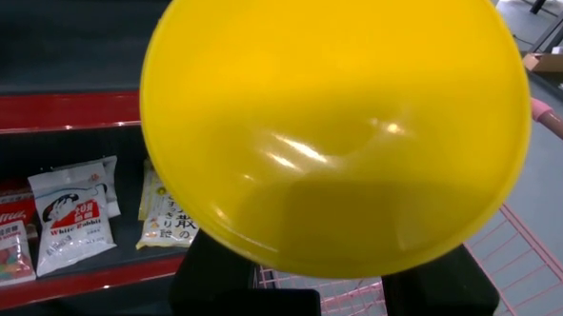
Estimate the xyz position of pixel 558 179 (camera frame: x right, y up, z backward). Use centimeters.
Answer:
(145.0, -11.1, -160.4)

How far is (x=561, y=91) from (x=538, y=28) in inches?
69.19

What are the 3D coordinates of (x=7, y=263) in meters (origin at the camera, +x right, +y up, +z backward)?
(-0.506, -0.194, -0.584)

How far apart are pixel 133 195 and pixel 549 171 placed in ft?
6.519

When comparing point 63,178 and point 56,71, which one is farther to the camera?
point 63,178

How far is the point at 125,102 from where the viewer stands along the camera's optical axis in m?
0.341

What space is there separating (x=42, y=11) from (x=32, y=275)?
1.528 feet

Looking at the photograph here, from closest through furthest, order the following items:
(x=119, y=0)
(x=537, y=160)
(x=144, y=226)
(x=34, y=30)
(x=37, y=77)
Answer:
(x=37, y=77), (x=34, y=30), (x=119, y=0), (x=144, y=226), (x=537, y=160)

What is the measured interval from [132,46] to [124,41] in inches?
0.73

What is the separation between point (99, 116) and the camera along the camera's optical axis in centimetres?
34.0

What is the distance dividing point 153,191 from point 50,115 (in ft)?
1.299

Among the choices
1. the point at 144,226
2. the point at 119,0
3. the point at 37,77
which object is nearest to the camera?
the point at 37,77

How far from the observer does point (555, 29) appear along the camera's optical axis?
2.510m

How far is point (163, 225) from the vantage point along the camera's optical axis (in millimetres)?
654

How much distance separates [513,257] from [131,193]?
1451 millimetres

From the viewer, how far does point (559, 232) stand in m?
1.399

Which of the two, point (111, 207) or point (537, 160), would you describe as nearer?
point (111, 207)

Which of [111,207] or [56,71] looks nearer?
[56,71]

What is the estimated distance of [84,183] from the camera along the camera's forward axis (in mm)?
674

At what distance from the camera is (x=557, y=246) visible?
4.434ft

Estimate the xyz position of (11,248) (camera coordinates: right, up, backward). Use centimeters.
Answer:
(-50.6, -17.0, -59.3)

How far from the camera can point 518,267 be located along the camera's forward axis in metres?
1.236

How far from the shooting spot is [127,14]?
1.598 ft
